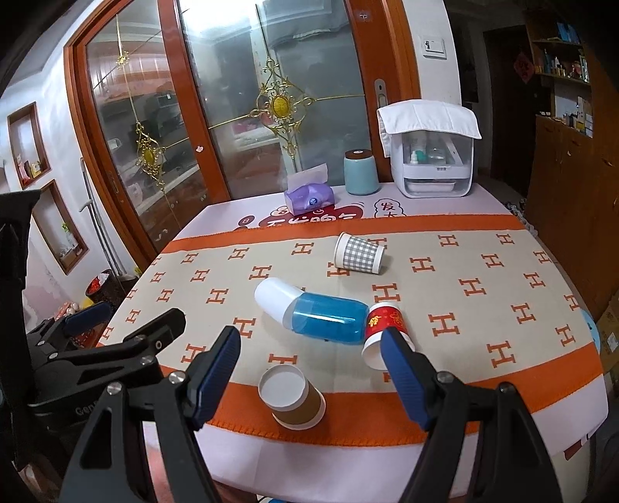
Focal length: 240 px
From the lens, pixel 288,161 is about 84 centimetres away.
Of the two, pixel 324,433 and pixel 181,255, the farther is pixel 181,255.
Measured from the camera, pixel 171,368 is 35 centimetres away.
